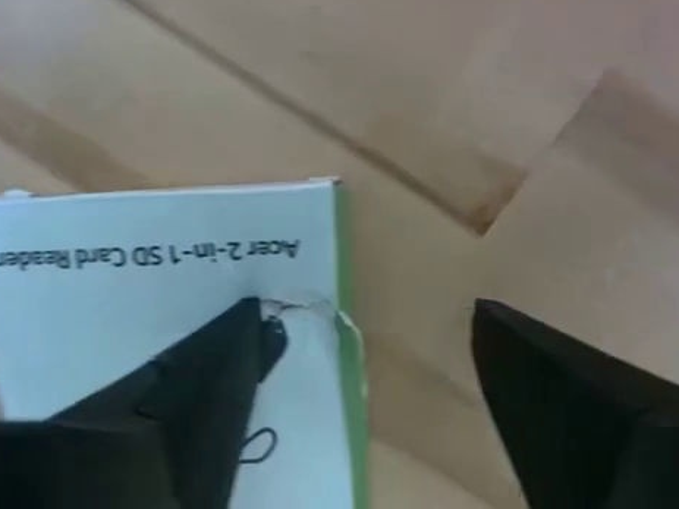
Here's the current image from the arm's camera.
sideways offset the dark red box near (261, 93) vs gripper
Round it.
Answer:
No dark red box visible.
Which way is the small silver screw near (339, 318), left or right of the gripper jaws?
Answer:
Small silver screw not found.
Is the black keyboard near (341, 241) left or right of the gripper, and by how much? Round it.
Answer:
No black keyboard visible.
